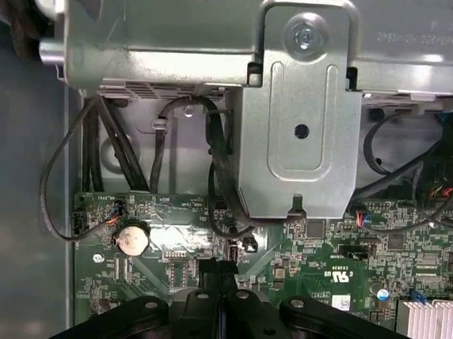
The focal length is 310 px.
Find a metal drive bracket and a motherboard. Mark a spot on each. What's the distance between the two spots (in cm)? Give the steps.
Metal drive bracket: at (297, 122), depth ≈ 12.6 cm
Motherboard: at (356, 271), depth ≈ 22.2 cm
Offset in the image plane ≈ 12.1 cm
Depth offset = 22.2 - 12.6 = 9.6 cm
Distance = √(offset in the image plane² + depth offset²) = √(12.1² + 9.6²) = 15.4 cm
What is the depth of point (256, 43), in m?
0.124
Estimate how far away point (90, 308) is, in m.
0.217
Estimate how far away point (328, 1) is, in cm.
12.3
